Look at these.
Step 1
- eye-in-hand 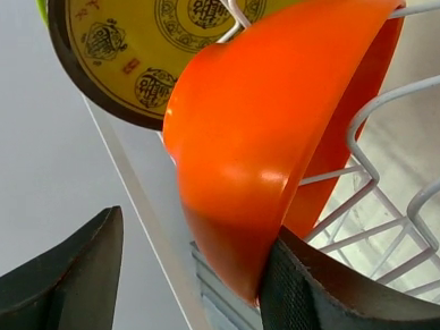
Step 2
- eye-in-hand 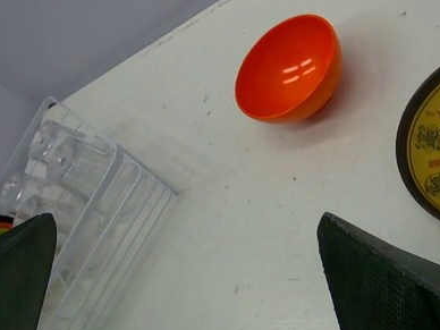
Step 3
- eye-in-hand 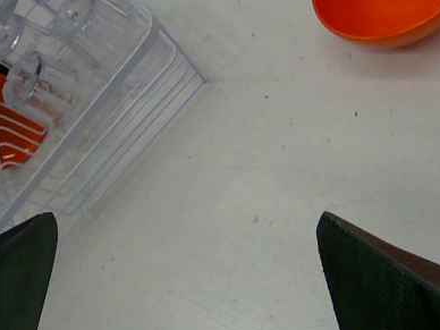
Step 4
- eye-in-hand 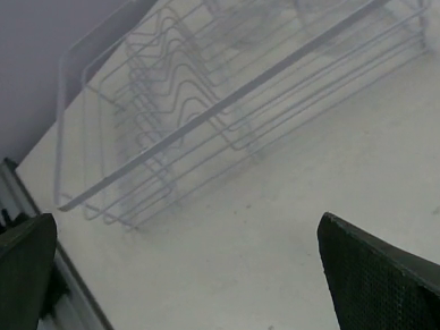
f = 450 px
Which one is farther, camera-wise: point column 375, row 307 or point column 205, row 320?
Point column 205, row 320 lies farther out.
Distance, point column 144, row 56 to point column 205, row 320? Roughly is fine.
They're about 47 cm apart.
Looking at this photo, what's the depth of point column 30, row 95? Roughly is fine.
Point column 30, row 95 sits about 79 cm away.
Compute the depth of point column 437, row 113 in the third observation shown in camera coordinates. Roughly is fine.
Looks like 32 cm.
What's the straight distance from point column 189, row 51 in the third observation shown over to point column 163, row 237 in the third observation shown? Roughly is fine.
Around 20 cm, point to point.
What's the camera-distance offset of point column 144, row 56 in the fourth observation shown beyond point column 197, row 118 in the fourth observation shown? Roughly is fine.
Looks like 35 cm.
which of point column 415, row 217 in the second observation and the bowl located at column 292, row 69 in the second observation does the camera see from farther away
The farther one is the bowl located at column 292, row 69 in the second observation.
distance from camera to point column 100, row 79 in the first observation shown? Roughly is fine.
Depth: 22 cm.
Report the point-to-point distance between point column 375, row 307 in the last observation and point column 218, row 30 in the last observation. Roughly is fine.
About 60 cm apart.
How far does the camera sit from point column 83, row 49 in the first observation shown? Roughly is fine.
21 cm, roughly.
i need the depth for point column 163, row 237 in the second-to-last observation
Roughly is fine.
The camera is 43 cm from point column 163, row 237 in the second-to-last observation.
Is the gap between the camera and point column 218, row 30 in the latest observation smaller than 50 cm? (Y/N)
N
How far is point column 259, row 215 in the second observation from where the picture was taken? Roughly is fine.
44 cm from the camera.
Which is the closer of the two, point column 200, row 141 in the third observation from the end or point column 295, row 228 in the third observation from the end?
Closer: point column 295, row 228 in the third observation from the end
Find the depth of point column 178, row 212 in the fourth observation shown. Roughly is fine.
Somewhere near 50 cm.
